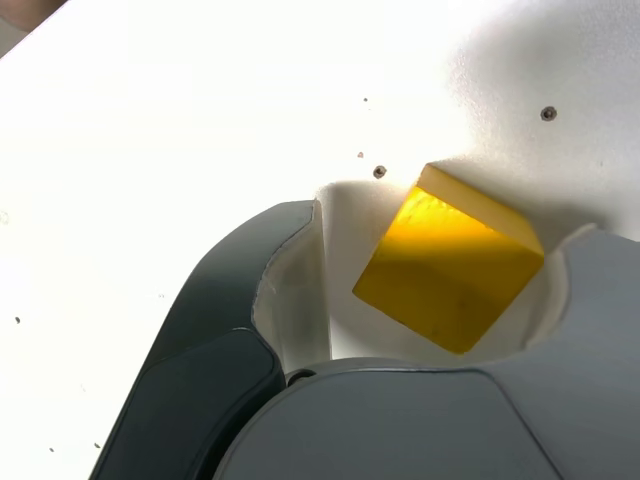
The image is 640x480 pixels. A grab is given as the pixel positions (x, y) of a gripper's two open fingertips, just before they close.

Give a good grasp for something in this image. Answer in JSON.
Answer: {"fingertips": [[367, 201], [526, 291]]}

